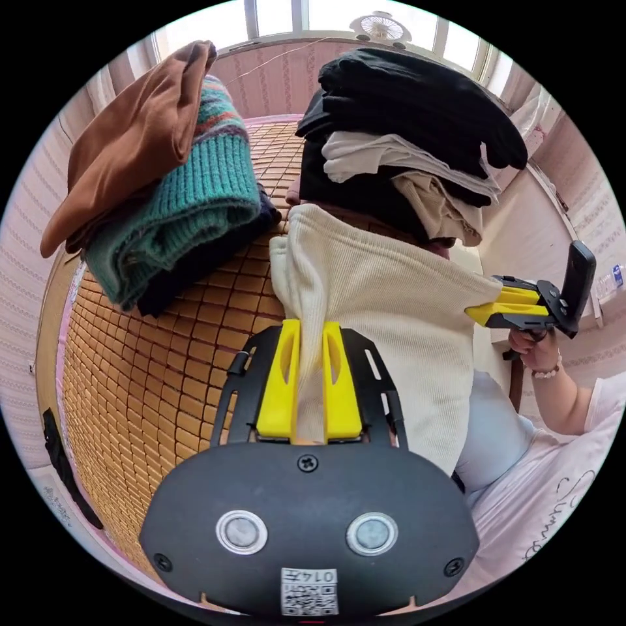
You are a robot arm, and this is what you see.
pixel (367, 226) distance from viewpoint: 9 in
